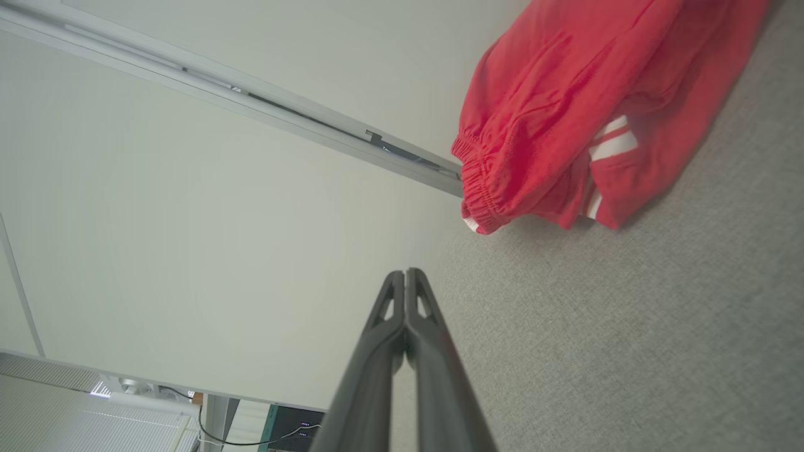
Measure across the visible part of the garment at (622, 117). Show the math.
Physical size ≈ 15.7 cm
Opposite edges: (460, 117), (714, 117)
Size in pixels = 714 - 460 = 254 px
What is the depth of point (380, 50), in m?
0.561
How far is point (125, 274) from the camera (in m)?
0.778
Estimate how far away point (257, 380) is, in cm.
102.3
